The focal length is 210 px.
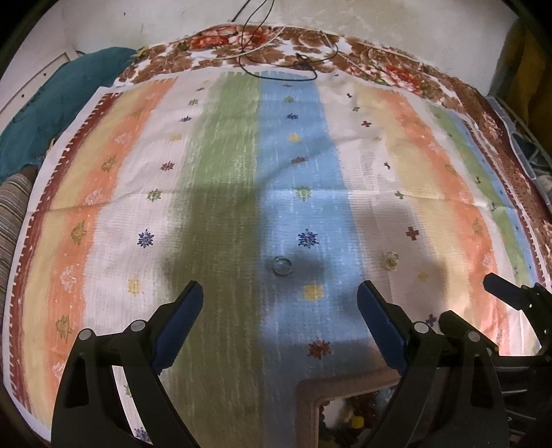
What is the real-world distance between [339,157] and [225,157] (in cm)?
16.2

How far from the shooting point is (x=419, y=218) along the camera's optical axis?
0.252m

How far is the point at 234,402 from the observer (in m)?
0.140

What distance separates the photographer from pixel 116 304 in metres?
0.168

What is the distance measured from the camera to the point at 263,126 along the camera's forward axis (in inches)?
12.38

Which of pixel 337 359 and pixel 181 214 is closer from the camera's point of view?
pixel 337 359

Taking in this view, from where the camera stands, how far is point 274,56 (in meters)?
0.479

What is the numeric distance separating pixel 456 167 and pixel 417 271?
1.048ft

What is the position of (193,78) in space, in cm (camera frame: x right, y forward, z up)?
(-21.3, 39.8, 36.9)

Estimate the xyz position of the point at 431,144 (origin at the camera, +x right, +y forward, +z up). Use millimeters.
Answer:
(340, 358, 185)

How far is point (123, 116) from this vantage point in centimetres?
32.7

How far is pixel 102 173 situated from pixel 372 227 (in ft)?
1.355

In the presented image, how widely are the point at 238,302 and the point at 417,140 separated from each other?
1.481 ft

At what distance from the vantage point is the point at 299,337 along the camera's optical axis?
18.0 centimetres

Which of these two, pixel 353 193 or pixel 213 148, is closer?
pixel 353 193

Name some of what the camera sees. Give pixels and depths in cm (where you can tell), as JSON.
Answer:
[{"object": "striped cloth", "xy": [224, 172], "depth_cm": 26.5}, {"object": "small clear-blue ring", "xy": [282, 265]}, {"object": "black cable", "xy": [279, 79]}]

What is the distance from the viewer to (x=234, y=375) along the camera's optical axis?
0.154 meters

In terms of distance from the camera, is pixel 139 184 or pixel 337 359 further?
pixel 139 184
